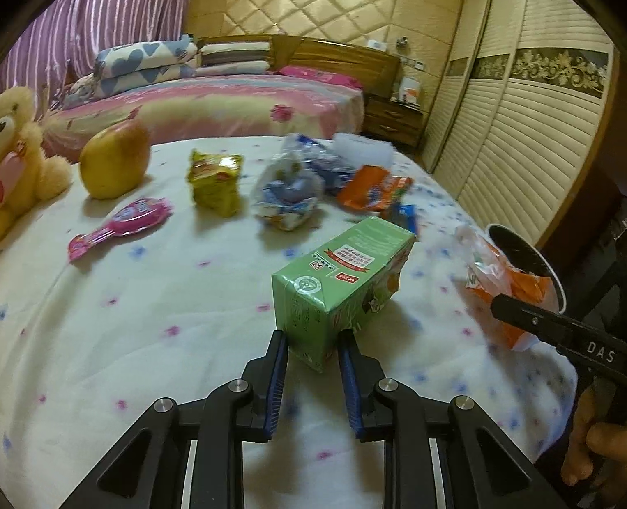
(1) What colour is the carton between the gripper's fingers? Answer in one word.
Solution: Green
(2) From the viewpoint of this shot, is the yellow wrapper at (x=215, y=183) under 11 cm away? (Y/N)
Solution: N
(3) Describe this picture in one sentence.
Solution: A gripper reaches towards a carton on a table scattered with wrapped snacks, a piece of fruit and a teddy bear, with a bed and a wardrobe in the background.
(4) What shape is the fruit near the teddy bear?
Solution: Roughly round
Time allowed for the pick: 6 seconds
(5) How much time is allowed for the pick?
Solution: 6 seconds
